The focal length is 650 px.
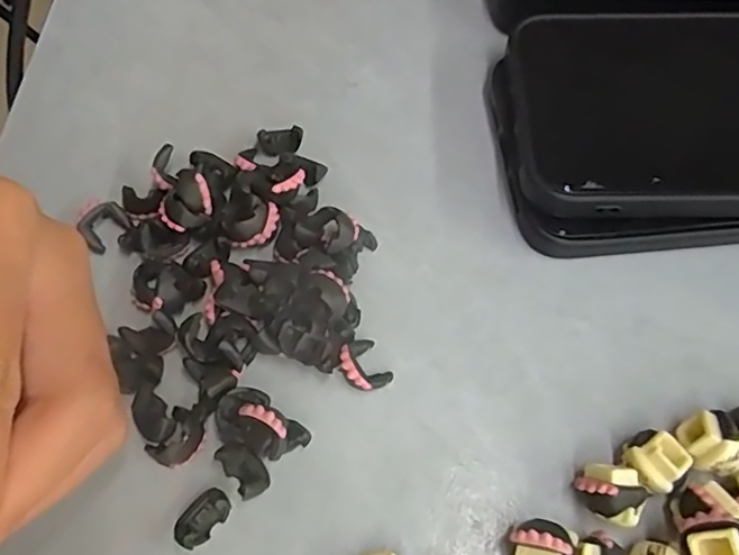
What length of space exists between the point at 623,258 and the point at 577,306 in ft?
0.080

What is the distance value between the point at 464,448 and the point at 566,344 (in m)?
0.046

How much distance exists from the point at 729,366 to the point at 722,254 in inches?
1.52

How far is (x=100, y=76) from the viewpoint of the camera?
24.2 cm

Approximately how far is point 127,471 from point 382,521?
0.234 ft

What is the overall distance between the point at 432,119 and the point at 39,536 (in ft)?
0.583

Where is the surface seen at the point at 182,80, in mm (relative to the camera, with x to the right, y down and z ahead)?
(-69, -73, 239)

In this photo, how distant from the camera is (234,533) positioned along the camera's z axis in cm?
17.2

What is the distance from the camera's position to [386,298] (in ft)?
0.668

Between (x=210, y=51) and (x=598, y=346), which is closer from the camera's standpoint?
(x=598, y=346)

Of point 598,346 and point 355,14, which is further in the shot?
point 355,14

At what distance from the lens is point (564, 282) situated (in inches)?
8.14

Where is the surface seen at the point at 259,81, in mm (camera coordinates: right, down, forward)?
(-40, -72, 237)

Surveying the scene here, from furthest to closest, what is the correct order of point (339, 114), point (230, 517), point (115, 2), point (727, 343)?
point (115, 2) → point (339, 114) → point (727, 343) → point (230, 517)

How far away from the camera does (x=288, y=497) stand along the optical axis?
17.6 centimetres

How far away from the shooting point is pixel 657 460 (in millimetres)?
170

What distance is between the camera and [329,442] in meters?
0.183

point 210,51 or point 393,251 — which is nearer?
point 393,251

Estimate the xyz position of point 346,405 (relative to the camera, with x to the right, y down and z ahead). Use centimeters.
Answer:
(-0.7, 3.7, 18.8)

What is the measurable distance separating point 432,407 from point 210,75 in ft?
0.476

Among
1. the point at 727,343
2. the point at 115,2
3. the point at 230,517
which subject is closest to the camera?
the point at 230,517

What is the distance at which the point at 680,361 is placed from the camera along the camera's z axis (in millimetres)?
196

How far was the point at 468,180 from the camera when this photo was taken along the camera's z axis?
22.2 centimetres
